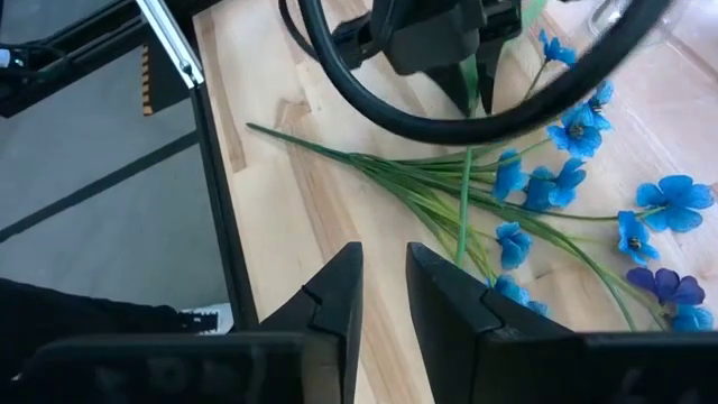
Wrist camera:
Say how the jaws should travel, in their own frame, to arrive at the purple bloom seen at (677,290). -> right: 17.7 cm; down: 6.8 cm; forward: 8.4 cm
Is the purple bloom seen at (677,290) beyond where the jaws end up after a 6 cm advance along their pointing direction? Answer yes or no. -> yes
